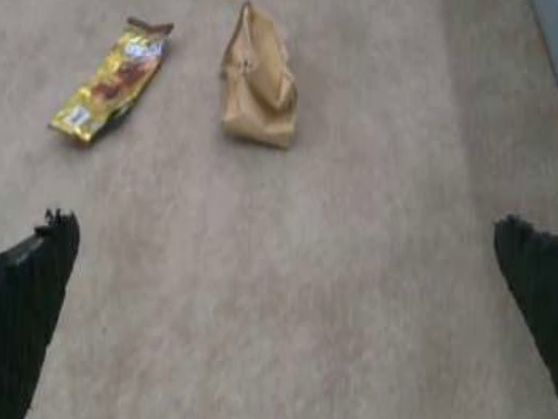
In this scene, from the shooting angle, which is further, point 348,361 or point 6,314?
point 348,361

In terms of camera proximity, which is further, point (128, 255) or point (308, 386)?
point (128, 255)

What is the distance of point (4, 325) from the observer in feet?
0.27

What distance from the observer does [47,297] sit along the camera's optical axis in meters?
0.10

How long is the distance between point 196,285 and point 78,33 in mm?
447

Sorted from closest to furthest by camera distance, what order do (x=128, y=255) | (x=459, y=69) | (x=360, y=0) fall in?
1. (x=128, y=255)
2. (x=459, y=69)
3. (x=360, y=0)

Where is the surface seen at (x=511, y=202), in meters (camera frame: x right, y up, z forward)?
(0.228, 0.005, 0.519)

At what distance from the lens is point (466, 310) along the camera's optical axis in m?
0.45

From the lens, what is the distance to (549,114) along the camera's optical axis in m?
0.60

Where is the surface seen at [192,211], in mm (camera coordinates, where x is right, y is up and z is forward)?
(-90, -2, 528)

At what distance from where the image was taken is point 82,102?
0.62 meters

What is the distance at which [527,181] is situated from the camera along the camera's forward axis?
0.54 m

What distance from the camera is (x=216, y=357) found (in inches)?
16.73

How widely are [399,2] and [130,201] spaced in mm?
458

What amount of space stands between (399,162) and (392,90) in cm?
10.7

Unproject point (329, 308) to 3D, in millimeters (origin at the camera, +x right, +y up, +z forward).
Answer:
(44, -65, 451)

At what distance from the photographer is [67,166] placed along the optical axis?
578mm

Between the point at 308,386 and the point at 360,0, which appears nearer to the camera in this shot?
the point at 308,386

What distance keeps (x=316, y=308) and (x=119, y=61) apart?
40.3 cm

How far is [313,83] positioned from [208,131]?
0.14 m

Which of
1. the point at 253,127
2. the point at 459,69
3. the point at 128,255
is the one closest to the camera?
the point at 128,255

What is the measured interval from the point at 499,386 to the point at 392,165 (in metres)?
0.21

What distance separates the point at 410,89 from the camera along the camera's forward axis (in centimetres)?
63.8
